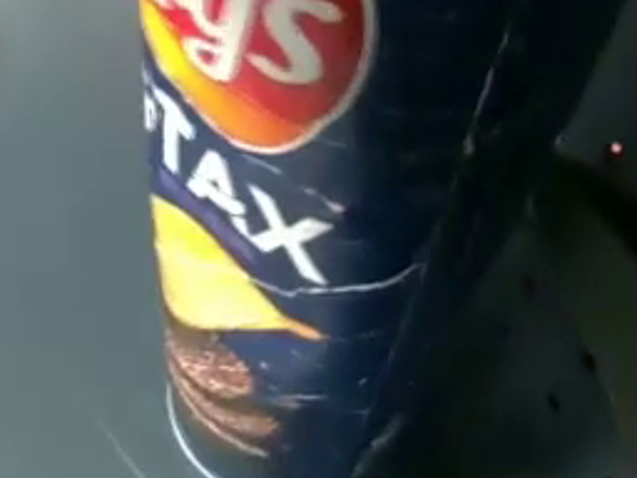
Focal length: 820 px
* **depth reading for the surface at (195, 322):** 0.165 metres
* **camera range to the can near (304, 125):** 0.107 metres
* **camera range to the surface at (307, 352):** 0.152 metres
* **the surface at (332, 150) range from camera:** 0.110 metres
